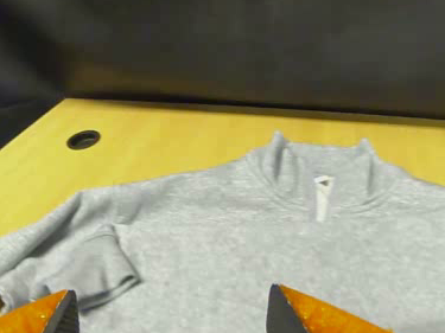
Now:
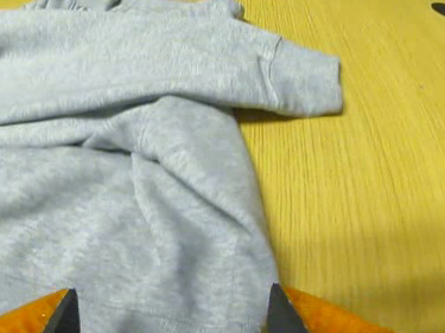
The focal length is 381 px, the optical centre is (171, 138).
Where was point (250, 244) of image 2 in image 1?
out of view
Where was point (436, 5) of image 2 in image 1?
out of view
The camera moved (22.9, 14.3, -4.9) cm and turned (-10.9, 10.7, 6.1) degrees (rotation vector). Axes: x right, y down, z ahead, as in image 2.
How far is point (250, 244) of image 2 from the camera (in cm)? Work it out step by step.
In image 1: out of view, so can't triangulate
Estimated depth ≈ 18.6 cm
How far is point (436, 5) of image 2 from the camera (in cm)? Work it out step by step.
In image 1: out of view, so can't triangulate
Estimated depth ≈ 41.1 cm
